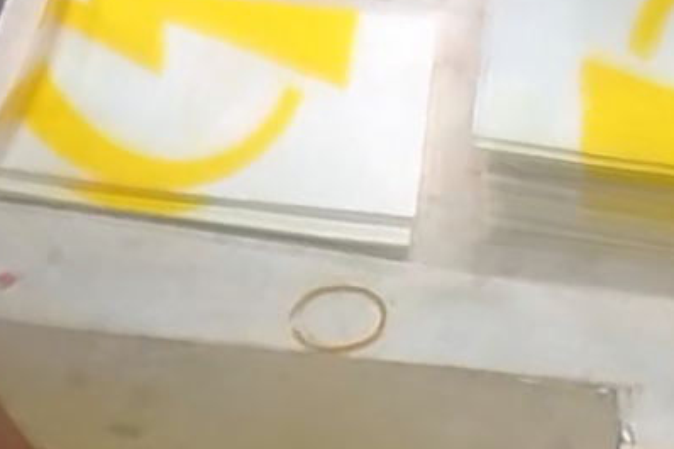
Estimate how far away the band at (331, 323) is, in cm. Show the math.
Endpoints: (288, 318), (387, 318)
Real size ≈ 3.9 cm
Size in the image = 387 − 288 = 99 px
Focal length ≈ 1030 px
Distance = focal length × real size ÷ size in the image = 1030 × 3.9 ÷ 99 = 40.6 cm
